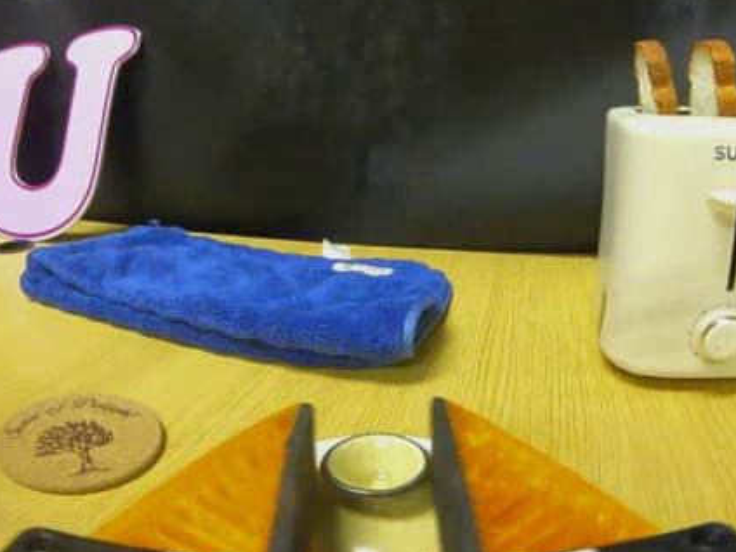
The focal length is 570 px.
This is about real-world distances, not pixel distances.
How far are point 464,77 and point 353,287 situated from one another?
27.3cm

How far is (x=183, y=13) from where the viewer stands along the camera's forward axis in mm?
526

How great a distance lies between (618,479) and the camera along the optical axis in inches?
9.17

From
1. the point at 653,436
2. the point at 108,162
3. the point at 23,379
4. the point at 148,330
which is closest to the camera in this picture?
the point at 653,436

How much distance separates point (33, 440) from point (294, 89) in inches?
17.88

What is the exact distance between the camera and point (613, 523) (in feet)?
0.29

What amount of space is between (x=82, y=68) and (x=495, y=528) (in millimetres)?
680

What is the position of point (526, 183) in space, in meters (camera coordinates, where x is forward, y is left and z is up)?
(0.543, -0.162, 0.103)

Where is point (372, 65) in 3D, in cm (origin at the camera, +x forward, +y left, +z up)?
(52.0, -0.4, 23.7)

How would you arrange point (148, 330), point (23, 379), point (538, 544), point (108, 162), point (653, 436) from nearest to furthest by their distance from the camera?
point (538, 544) < point (653, 436) < point (23, 379) < point (148, 330) < point (108, 162)

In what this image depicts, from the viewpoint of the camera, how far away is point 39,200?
2.005 ft

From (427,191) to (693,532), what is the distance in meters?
0.53

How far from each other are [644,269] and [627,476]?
13.2 centimetres

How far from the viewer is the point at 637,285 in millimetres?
298

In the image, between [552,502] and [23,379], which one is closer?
[552,502]

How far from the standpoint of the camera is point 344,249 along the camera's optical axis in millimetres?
623

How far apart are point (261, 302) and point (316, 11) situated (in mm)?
347

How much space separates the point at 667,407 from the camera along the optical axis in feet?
0.94

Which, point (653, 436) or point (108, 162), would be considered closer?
point (653, 436)

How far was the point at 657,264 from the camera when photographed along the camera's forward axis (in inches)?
11.22

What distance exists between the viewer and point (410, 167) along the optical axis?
571 millimetres

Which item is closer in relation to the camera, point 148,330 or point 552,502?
point 552,502

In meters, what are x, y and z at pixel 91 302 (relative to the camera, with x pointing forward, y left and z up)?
(0.418, 0.224, -0.033)
